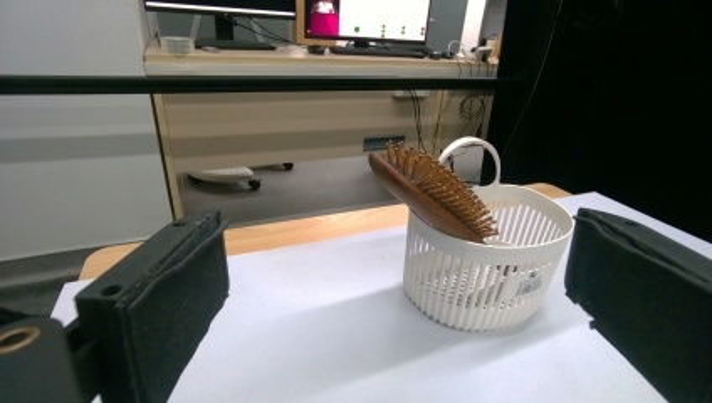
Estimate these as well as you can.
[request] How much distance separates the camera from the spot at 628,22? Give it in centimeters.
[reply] Estimated at 126.1 centimeters.
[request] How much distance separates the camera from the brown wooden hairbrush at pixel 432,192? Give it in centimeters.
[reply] Estimated at 27.4 centimeters.
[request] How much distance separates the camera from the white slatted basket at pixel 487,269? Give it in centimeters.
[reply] Estimated at 30.3 centimeters.
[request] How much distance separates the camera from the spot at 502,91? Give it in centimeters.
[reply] Estimated at 143.4 centimeters.
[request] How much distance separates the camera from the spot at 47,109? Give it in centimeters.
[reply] Estimated at 110.8 centimeters.
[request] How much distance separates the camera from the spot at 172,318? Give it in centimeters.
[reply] Estimated at 6.8 centimeters.
